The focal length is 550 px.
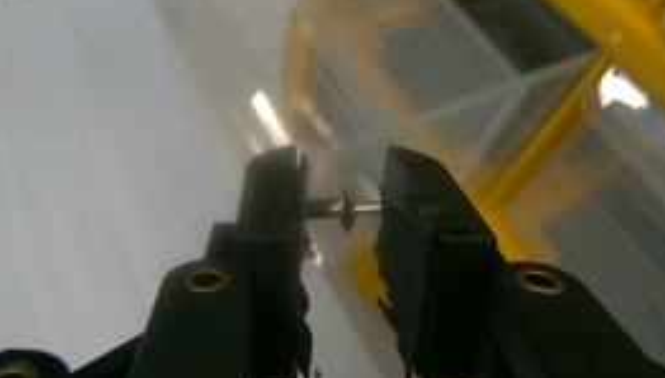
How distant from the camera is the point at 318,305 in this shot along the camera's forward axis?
1.055ft

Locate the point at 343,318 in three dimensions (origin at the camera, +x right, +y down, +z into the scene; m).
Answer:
(0.006, 0.074, 0.319)

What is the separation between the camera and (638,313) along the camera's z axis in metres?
0.19

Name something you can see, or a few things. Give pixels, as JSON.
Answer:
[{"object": "small metal screw", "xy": [346, 209]}, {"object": "clear drawer", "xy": [234, 6]}]

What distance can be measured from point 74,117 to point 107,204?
7.6 cm

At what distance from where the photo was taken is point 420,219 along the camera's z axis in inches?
3.33

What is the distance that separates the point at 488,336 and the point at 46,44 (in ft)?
1.37

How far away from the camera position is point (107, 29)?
41.3 centimetres

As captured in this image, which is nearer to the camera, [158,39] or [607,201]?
[607,201]

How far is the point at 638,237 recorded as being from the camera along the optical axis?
18.3 cm

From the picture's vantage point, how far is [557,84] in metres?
0.16

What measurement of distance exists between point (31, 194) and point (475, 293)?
0.33m

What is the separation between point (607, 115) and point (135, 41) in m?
0.35

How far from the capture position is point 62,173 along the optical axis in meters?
0.34

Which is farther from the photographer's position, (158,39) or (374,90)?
(158,39)

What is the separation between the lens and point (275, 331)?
7.9 centimetres

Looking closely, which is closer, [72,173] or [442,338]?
[442,338]

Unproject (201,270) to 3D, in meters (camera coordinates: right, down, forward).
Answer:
(-0.018, 0.011, 0.073)
